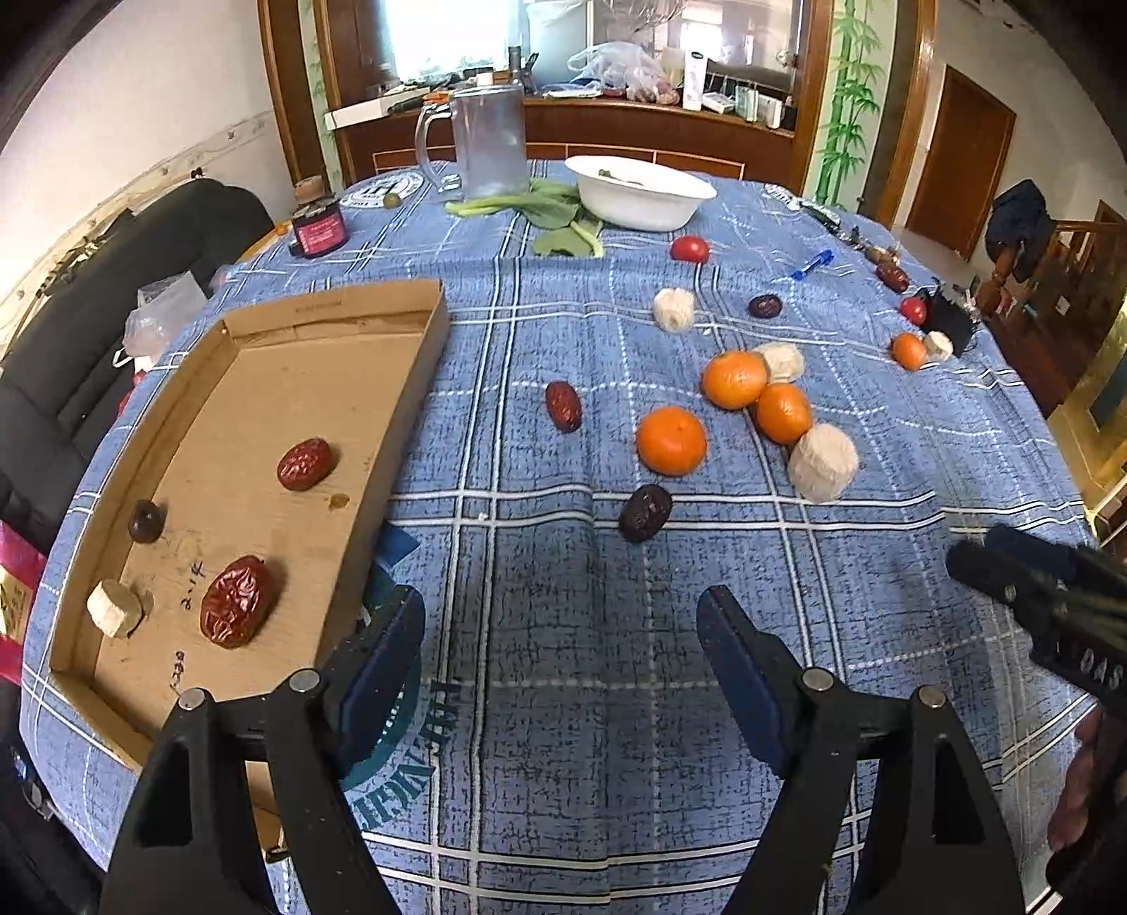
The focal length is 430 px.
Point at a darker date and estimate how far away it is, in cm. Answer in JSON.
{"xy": [645, 512], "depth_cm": 17.6}
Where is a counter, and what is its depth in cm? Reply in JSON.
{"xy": [564, 338], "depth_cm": 26.2}
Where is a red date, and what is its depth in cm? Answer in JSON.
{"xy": [564, 407], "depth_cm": 21.6}
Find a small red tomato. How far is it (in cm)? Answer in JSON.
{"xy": [689, 248], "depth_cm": 31.8}
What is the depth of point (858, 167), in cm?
69.3
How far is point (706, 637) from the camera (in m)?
0.10
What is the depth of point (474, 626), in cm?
16.3
